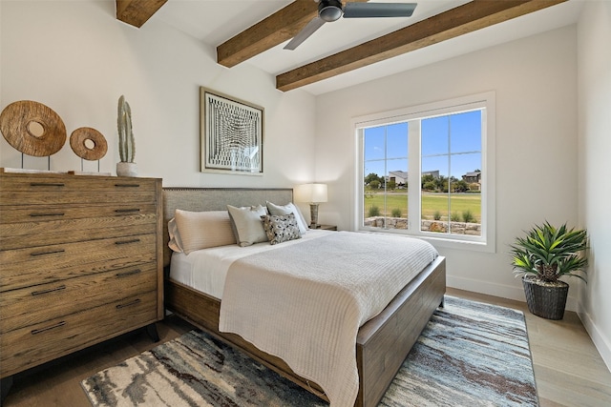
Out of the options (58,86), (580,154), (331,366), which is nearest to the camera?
(331,366)

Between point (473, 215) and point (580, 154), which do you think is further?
point (473, 215)

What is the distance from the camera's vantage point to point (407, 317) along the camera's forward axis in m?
1.77

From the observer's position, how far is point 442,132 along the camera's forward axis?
3514 millimetres

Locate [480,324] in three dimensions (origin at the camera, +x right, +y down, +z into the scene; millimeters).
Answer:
(1541, 1067, 2385)

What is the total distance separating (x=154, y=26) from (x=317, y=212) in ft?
9.63

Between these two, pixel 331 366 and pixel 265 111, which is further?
pixel 265 111

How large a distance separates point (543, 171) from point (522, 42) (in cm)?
139

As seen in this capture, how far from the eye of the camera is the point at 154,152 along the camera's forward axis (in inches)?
102

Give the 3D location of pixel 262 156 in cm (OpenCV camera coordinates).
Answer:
(-58, -63, 364)

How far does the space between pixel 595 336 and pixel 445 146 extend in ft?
7.56

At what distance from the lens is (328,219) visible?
447 cm

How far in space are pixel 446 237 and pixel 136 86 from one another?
381cm

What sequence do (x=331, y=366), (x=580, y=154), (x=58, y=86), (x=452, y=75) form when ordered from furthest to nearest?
(x=452, y=75) → (x=580, y=154) → (x=58, y=86) → (x=331, y=366)

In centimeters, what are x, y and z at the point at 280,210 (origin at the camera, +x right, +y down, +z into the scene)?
(-28, 7, 300)

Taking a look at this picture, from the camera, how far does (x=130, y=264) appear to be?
200cm

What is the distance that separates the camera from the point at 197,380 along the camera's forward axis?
5.53 feet

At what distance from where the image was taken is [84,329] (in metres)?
1.79

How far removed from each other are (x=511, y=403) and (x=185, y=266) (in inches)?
91.8

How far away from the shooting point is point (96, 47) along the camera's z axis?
7.34 ft

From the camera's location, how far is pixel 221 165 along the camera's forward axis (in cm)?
316

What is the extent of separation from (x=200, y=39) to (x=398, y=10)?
219cm

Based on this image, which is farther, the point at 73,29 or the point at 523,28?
the point at 523,28
